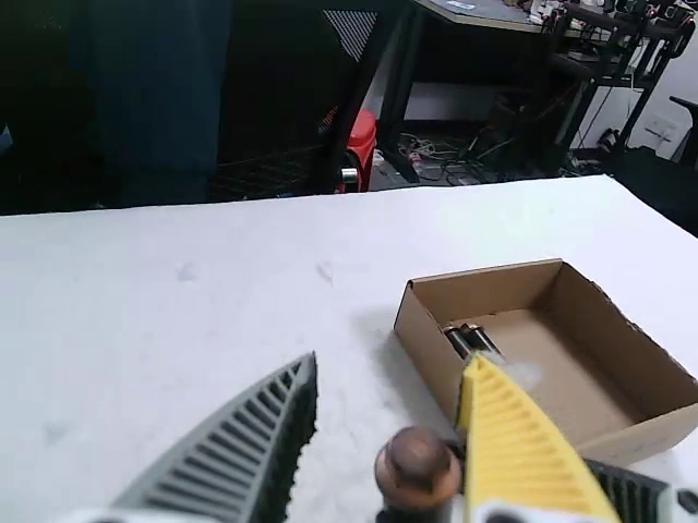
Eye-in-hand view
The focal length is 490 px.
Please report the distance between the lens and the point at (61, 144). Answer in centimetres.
approx. 53.4 centimetres
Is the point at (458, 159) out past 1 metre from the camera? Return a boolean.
true
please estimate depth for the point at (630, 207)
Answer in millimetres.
approx. 644 millimetres
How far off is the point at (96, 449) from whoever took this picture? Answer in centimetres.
approx. 27.2 centimetres
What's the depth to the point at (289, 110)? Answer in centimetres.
approx. 67.4 centimetres
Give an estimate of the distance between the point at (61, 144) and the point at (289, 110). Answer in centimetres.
approx. 28.0 centimetres
